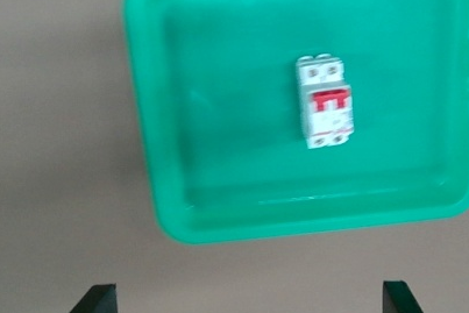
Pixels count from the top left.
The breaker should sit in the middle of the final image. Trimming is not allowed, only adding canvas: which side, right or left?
Right.

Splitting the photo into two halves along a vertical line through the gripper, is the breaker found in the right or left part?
Right.

